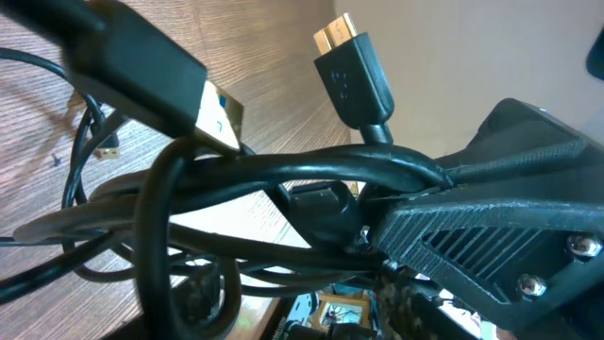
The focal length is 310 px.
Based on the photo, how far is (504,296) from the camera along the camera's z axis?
0.104 metres

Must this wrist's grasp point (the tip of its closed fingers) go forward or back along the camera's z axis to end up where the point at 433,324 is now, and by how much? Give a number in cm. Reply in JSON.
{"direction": "back", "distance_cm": 3.5}

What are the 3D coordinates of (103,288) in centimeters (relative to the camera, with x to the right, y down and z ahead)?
(-15.6, 9.2, 23.6)

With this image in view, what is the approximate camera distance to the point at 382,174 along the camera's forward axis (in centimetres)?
8.2

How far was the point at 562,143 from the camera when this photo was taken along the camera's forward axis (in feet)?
0.324

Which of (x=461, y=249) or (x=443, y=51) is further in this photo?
(x=443, y=51)

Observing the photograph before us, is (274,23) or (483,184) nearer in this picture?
(483,184)

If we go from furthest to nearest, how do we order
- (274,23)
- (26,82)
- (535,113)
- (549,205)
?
(274,23) → (26,82) → (535,113) → (549,205)

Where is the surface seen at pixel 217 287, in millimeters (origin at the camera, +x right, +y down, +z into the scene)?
(-24, 33, 87)

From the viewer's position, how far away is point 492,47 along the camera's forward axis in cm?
62.6

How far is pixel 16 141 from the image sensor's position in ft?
0.611

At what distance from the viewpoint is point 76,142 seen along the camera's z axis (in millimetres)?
214

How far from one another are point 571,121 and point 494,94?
0.160 metres

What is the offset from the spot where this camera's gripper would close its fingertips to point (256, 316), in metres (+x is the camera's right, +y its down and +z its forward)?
(-0.065, 0.174, 0.340)

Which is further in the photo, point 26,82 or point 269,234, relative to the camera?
point 269,234

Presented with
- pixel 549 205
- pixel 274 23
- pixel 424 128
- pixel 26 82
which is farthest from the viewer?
pixel 424 128

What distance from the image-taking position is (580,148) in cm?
9.6

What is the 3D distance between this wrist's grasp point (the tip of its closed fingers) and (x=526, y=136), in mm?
93

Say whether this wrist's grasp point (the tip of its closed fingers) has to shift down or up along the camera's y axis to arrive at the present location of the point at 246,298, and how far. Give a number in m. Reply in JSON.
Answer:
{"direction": "down", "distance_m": 0.139}

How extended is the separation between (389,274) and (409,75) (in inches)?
28.08

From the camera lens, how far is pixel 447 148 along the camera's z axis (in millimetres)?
762

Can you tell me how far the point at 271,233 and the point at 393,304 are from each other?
404mm

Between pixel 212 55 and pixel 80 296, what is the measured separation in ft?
0.848

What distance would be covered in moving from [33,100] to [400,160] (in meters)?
0.231

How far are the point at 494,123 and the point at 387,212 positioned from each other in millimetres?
78

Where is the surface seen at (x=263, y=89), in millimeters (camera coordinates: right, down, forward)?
(-55, -117, 438)

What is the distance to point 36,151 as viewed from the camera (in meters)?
0.195
